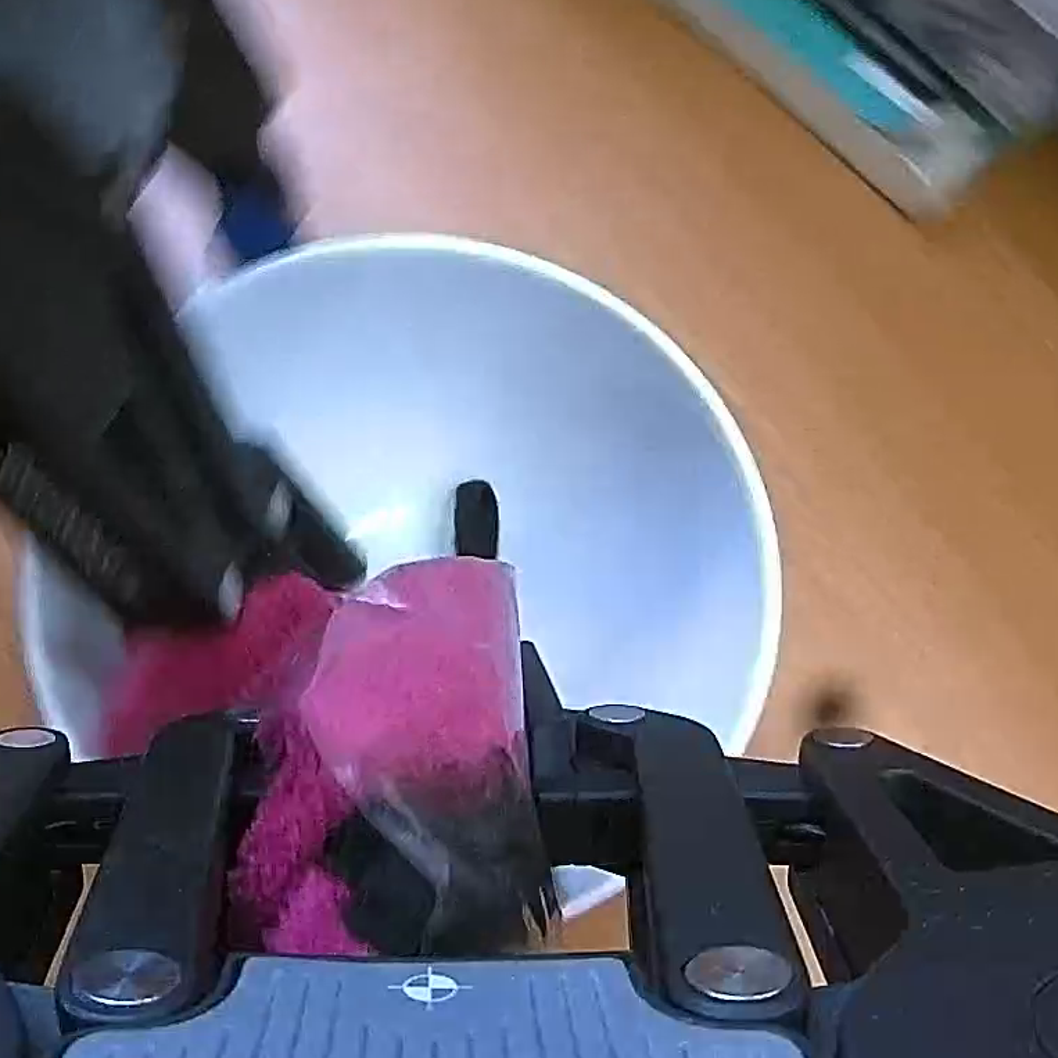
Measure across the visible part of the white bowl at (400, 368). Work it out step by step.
Real size ≈ 13.0 cm
Edge pixels: (256, 265), (778, 632)
Apparent size = √((778 - 256)² + (632 - 265)²) = 638 px
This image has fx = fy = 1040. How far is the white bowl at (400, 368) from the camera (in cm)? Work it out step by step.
Depth = focal length × real size / apparent size = 1040 × 13.0 / 638 = 21.2 cm
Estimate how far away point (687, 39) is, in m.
0.30
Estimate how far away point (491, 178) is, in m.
0.29
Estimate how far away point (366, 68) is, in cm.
30.7
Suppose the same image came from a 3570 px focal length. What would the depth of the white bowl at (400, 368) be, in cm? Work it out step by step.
Depth = focal length × real size / apparent size = 3570 × 13.0 / 638 = 72.7 cm
